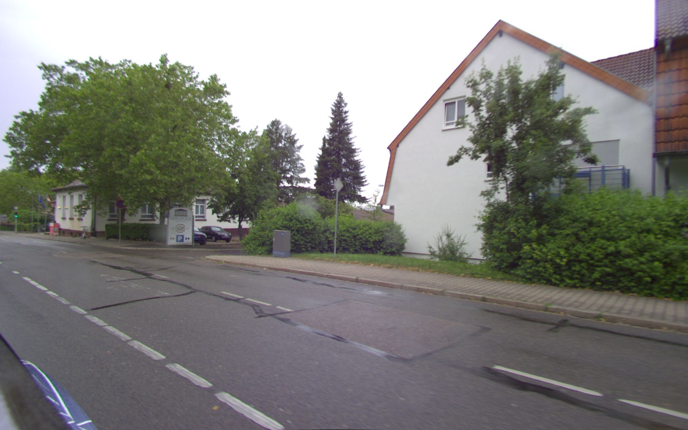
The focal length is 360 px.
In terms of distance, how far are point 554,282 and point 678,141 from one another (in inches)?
204

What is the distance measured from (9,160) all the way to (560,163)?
3536 centimetres

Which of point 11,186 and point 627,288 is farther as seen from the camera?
point 11,186

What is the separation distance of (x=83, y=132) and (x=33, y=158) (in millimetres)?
4347

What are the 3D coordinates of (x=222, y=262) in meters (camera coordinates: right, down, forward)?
(-4.59, 1.89, 14.13)

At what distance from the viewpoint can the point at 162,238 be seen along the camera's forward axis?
2373 cm

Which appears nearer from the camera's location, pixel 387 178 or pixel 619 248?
pixel 619 248

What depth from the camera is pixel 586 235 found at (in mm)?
7972

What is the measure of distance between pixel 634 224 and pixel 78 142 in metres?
26.4

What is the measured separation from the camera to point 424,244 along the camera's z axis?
19.1 m

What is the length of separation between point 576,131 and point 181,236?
22.2m

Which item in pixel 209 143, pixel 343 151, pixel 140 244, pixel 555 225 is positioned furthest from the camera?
pixel 343 151

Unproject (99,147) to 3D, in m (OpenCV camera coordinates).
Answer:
(-15.02, -4.05, 22.48)

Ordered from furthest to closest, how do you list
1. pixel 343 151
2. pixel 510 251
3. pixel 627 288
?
pixel 343 151 → pixel 510 251 → pixel 627 288

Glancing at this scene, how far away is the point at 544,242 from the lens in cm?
863

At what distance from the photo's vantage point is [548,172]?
353 inches

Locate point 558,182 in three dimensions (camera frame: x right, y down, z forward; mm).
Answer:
(5447, -744, 8865)

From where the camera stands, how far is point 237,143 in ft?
81.8

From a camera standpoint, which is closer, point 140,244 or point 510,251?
point 510,251

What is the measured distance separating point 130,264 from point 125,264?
174 mm

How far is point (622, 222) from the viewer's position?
7673 mm

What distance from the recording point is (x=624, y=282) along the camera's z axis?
7.46 metres

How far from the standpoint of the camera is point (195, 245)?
26252 millimetres
